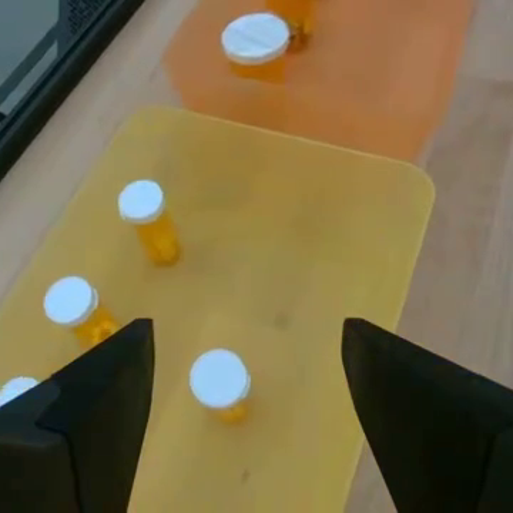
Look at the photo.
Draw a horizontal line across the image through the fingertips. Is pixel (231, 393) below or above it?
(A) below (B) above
A
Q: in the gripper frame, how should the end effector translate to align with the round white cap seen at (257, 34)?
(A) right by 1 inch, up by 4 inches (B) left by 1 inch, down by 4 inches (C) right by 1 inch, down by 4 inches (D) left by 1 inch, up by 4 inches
A
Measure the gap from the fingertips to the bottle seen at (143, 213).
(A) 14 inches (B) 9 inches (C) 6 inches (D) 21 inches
C
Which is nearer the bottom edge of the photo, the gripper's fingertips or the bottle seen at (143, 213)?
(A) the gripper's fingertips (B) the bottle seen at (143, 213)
A
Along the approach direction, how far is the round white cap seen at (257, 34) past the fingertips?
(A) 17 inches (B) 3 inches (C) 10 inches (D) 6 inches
C
